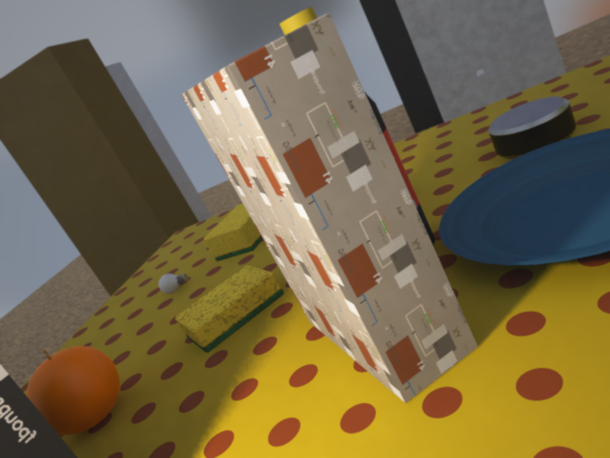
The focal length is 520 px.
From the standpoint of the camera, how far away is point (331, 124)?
0.27 metres

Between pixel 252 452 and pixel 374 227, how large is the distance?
6.78 inches

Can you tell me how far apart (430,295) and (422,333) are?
2.3 cm

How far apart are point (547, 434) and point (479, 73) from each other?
7.585 feet

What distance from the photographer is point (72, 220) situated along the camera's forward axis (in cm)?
216.6

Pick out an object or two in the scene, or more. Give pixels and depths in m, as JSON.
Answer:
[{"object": "box", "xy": [334, 205], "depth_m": 0.276}, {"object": "can", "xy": [532, 127], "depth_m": 0.532}, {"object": "sponge", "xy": [233, 235], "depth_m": 0.704}, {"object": "bulb", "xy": [171, 282], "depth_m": 0.693}]

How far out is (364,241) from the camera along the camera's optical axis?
0.939 feet

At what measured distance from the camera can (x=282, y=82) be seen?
0.26 metres

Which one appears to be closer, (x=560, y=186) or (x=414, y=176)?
(x=560, y=186)

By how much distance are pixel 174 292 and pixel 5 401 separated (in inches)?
17.20

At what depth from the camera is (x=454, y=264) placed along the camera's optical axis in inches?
16.91

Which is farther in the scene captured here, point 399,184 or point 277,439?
point 277,439

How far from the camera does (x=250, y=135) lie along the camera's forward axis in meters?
0.28

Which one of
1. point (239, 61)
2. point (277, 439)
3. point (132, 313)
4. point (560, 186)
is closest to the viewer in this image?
point (239, 61)

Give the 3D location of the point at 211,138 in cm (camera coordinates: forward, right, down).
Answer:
(38.0, -6.8, -6.6)

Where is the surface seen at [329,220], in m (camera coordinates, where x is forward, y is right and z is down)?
(0.277, 0.013, -0.004)

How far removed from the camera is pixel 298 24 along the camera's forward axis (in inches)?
16.25

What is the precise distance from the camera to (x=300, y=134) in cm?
26.3
